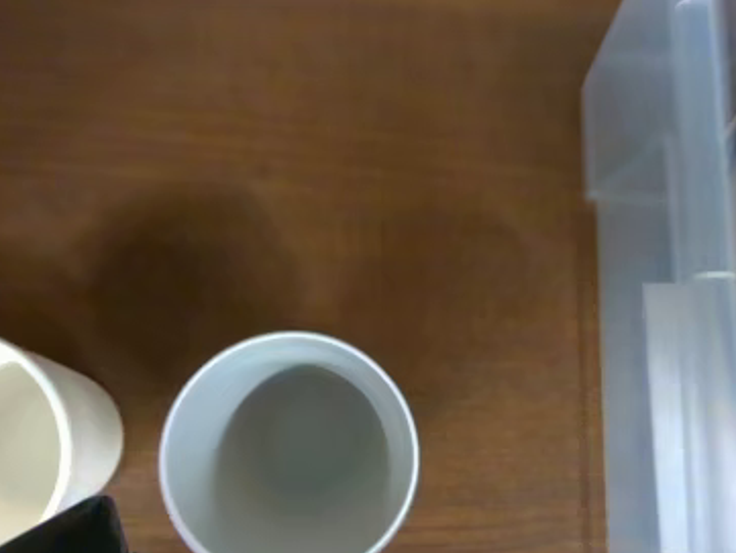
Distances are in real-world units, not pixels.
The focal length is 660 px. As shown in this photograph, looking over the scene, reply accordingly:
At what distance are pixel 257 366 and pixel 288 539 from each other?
6.3cm

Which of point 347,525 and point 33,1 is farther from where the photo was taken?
point 33,1

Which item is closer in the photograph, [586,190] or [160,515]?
[160,515]

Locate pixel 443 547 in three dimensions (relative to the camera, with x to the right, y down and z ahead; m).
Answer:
(0.033, 0.117, 0.280)

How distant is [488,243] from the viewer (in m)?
0.31

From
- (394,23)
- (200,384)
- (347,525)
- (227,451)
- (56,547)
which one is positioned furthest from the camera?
(394,23)

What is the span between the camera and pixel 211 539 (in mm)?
206

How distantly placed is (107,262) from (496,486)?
0.20m

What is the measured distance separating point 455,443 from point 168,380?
0.13m

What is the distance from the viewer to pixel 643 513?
278 millimetres

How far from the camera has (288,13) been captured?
1.084 ft

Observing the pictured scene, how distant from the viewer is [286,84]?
32.3 centimetres

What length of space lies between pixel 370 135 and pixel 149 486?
18.2cm

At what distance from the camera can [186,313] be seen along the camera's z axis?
300mm

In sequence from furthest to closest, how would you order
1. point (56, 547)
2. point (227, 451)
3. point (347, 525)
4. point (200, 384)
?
point (227, 451) → point (347, 525) → point (200, 384) → point (56, 547)

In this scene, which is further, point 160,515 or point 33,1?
point 33,1

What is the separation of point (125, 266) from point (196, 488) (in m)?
0.12

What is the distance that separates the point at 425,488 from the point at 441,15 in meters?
0.23

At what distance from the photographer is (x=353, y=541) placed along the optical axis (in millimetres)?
218

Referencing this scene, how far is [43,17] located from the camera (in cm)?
32.8

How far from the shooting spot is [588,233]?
30.9cm

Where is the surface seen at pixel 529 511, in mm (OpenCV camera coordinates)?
(71, 104, 283)

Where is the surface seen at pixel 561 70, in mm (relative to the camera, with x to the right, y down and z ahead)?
(98, -103, 326)
